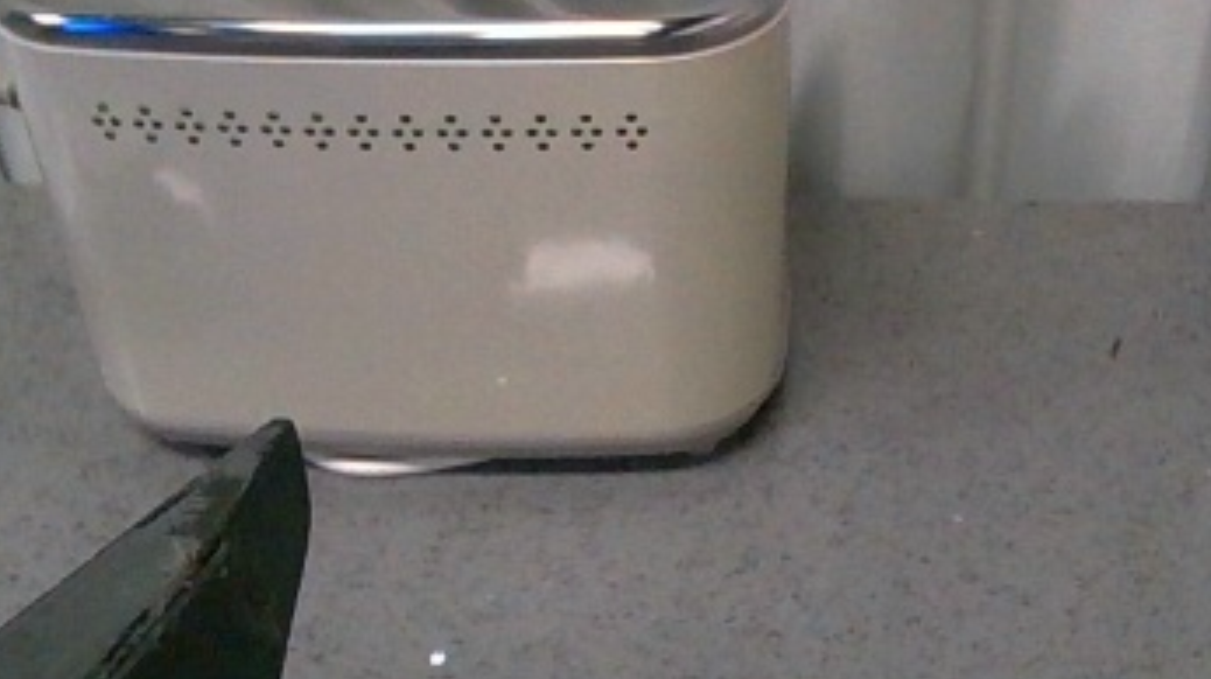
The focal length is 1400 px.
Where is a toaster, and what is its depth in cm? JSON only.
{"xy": [411, 131], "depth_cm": 41.6}
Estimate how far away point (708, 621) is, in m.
0.440
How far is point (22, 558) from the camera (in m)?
0.466
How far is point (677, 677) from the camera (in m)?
0.422
